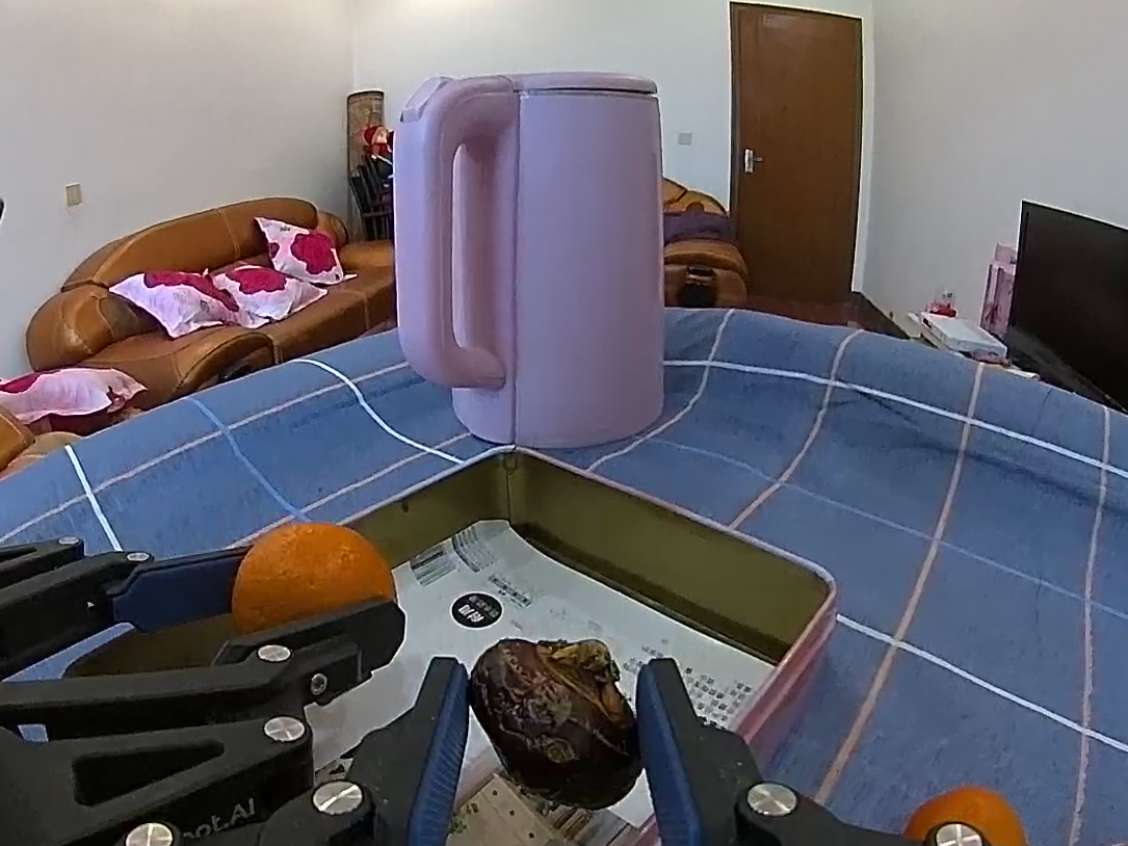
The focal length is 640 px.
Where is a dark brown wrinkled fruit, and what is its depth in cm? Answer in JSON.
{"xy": [553, 734], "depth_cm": 10.7}
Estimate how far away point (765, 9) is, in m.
2.991
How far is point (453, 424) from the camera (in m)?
0.399
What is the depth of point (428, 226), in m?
0.270
